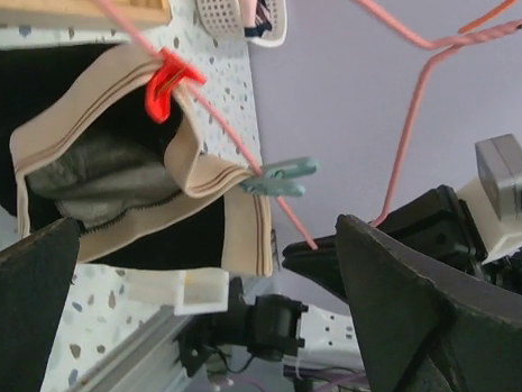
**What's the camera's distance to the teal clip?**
About 26.4 cm

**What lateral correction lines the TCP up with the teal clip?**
3.5 cm to the right

